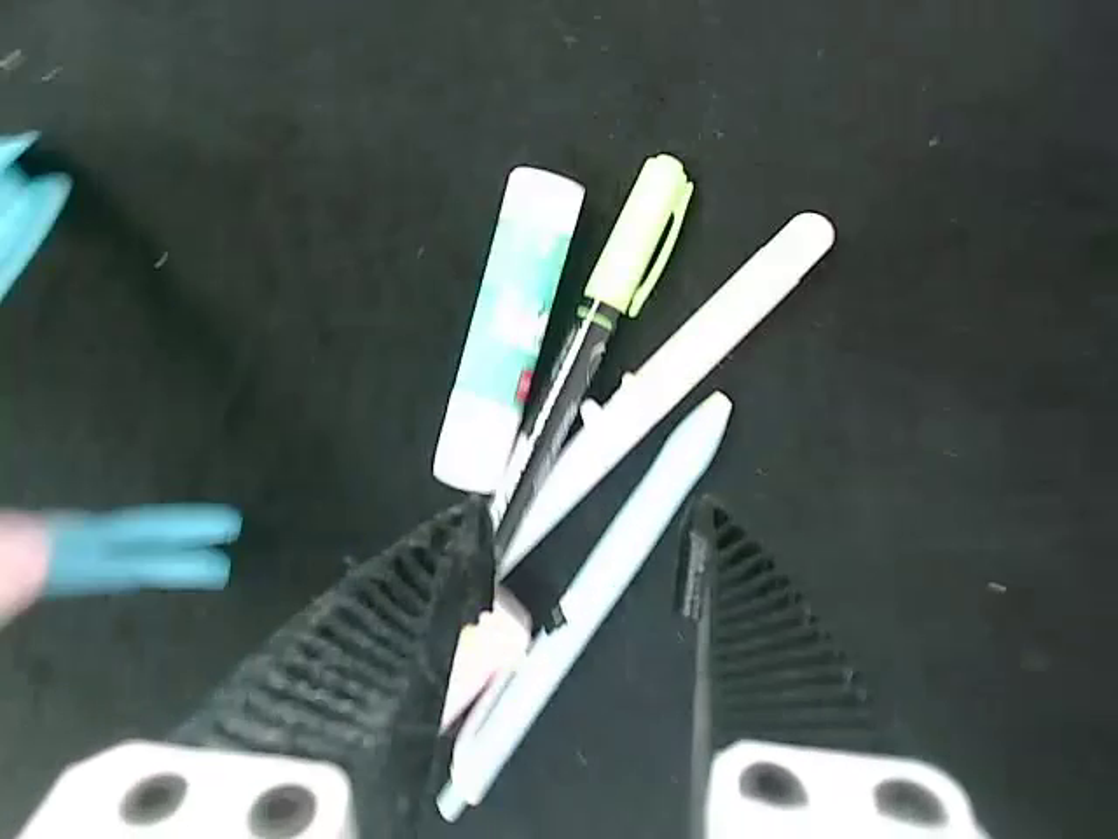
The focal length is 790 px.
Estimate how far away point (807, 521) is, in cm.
21.9
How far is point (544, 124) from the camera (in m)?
0.208
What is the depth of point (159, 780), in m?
0.077
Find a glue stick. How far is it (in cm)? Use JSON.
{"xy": [509, 325], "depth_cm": 20.6}
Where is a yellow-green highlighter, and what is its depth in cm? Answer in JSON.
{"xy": [638, 238], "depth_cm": 20.4}
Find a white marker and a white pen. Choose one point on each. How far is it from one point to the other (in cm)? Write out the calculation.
White marker: pixel (710, 343), depth ≈ 20.8 cm
White pen: pixel (612, 560), depth ≈ 21.8 cm
Gap across the image ≈ 6.4 cm
Depth gap = 21.8 − 20.8 = 1.0 cm
Straight-line distance = √(gap across the image² + depth gap²) = √(6.4² + 1.0²) = 6.5 cm
